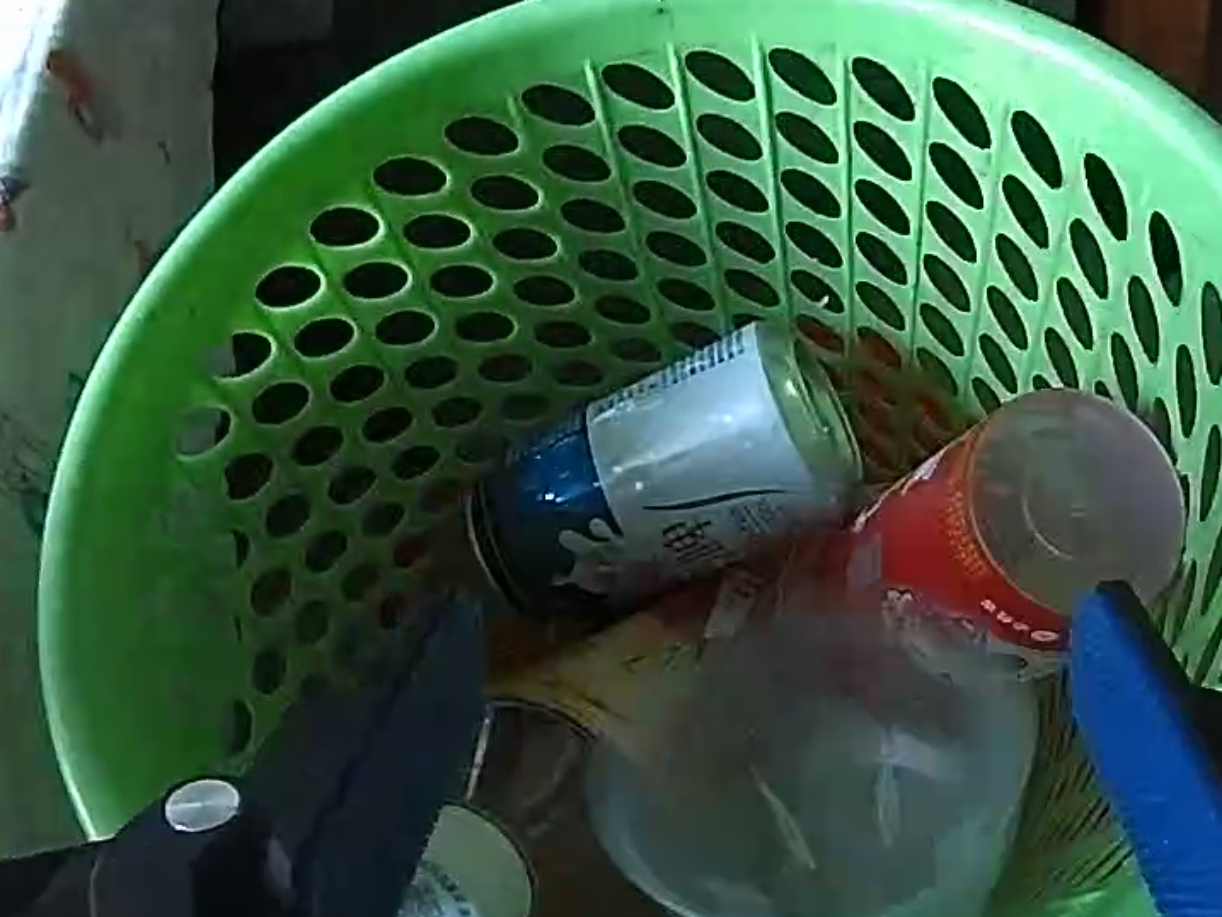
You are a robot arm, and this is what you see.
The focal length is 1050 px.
What does the blue-white can near x=730, y=450 measure across?
=> 5.8 centimetres
Any idea how far the blue-white can near x=730, y=450 is from the green basket near x=578, y=181?
=> 9.1 centimetres
